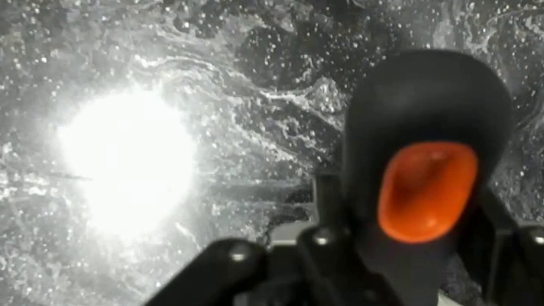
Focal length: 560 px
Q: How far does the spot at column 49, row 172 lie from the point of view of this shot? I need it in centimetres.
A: 30.4 centimetres
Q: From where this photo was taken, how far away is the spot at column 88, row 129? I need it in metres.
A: 0.297 metres
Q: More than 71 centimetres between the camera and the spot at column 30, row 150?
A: nope
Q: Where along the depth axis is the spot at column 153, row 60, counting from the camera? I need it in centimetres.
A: 28.7 centimetres
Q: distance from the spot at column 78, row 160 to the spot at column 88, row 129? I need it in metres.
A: 0.019 metres
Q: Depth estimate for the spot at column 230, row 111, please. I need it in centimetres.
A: 29.5 centimetres
